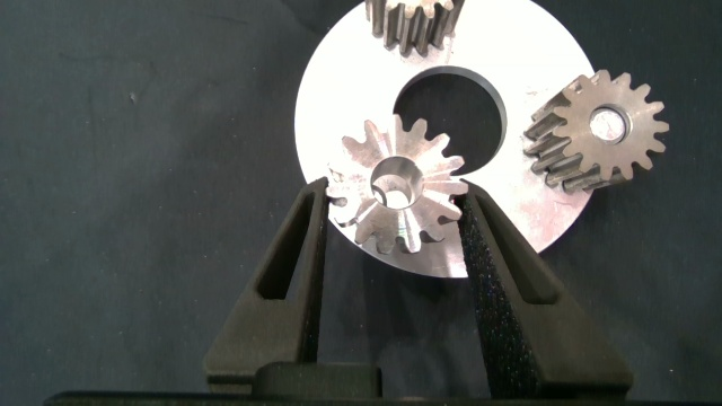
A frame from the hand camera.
Seen from the camera, pixel (606,104) lies further off than pixel (610,349) by about 69 millimeters.
Straight-line distance, pixel (696,298) to pixel (592,261): 48 millimeters.
The image puts pixel (119,327) at a depth of 164 millimeters.
The image puts pixel (218,186) at a depth of 170 millimeters.
In this image, the depth of pixel (696,298) is roughly 163 millimeters.
